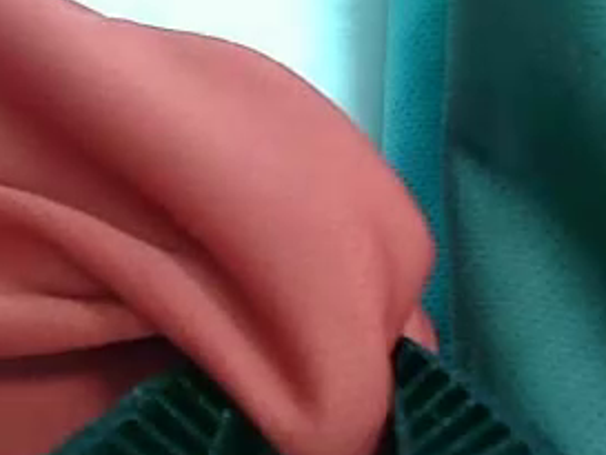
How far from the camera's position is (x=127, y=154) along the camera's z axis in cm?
12.0

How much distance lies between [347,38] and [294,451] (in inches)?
3.57

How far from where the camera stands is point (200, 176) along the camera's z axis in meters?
0.117

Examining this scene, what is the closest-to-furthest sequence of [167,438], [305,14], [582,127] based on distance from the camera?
[167,438] → [582,127] → [305,14]

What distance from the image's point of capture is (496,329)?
0.434ft

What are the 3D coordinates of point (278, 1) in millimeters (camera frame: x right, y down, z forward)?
(-4, -42, 184)

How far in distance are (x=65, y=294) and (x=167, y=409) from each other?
0.077ft

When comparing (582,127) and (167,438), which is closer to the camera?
(167,438)

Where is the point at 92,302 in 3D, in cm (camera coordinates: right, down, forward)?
(-2.6, 0.9, 12.4)

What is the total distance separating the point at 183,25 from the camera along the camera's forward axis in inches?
7.20

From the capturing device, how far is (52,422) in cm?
12.8

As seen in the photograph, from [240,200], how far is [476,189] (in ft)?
0.132

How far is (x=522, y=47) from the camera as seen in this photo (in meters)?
0.138

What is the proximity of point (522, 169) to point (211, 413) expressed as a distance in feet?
0.181

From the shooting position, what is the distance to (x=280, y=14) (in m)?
0.183

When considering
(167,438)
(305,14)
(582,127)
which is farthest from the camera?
(305,14)

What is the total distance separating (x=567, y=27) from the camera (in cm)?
13.4

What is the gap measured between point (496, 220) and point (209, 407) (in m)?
0.049

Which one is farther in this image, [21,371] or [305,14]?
[305,14]

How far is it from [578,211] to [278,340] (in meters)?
0.045

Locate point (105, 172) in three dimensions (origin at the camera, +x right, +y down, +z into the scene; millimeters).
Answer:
(-24, -7, 123)

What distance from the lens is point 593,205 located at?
0.425ft
